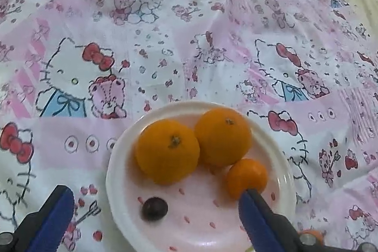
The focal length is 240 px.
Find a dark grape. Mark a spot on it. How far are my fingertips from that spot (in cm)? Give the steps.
Where the fingertips would meet: at (155, 188), depth ≈ 13.1 cm
Dark grape: at (154, 208), depth ≈ 21.5 cm
Ahead = object depth - fingertip depth = 21.5 - 13.1 = 8.4 cm
Right of the fingertips ≈ -0.1 cm
Down from the fingertips ≈ 4.2 cm
Straight-line distance = √(ahead² + right² + down²) = √(8.4² + (-0.1)² + 4.2²) = 9.4 cm
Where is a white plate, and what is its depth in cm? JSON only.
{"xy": [115, 187], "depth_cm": 21.5}
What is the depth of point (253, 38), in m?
0.394
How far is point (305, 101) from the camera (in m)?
0.319
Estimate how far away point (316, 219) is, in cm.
22.8
